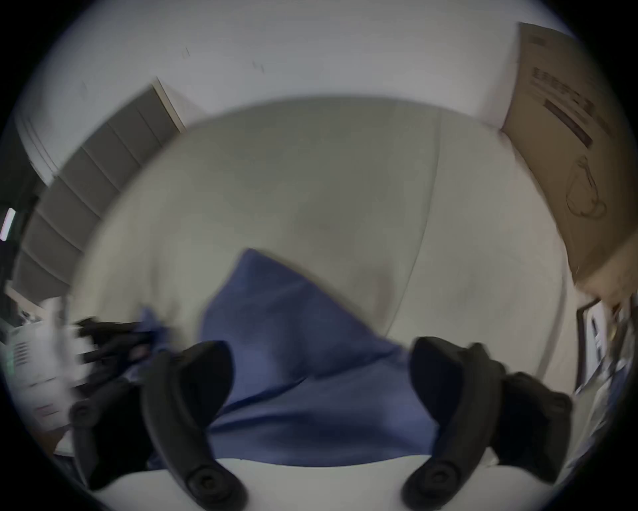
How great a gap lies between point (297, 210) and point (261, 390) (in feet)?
0.644

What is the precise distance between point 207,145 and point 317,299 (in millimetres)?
469

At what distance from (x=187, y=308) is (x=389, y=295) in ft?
0.725

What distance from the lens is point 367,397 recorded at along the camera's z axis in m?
0.127

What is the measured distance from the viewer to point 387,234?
19.2cm

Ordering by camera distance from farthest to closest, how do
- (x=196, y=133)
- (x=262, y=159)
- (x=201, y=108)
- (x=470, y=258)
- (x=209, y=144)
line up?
(x=201, y=108) > (x=196, y=133) > (x=209, y=144) > (x=262, y=159) > (x=470, y=258)

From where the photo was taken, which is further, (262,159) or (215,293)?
(262,159)

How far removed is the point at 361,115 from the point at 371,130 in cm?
7.7

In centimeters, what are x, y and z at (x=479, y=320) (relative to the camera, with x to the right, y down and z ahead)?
(16.3, 6.5, 13.8)

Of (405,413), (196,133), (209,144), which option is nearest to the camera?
(405,413)

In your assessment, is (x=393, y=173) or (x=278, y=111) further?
(x=278, y=111)

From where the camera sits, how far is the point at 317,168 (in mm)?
254

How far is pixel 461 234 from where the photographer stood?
0.181m

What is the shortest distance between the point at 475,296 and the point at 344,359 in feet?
0.486

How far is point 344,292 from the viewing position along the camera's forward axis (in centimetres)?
17.1

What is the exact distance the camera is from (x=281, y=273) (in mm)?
186

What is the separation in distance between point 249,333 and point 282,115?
47.3cm

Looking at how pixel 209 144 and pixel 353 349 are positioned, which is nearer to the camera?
pixel 353 349

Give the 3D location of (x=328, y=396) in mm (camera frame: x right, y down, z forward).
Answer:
(8, 118, 131)

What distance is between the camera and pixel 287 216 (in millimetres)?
220

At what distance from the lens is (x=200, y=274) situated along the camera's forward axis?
0.655 feet

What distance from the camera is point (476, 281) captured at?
0.155m

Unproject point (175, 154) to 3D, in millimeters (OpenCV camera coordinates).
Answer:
(-435, -308, 409)
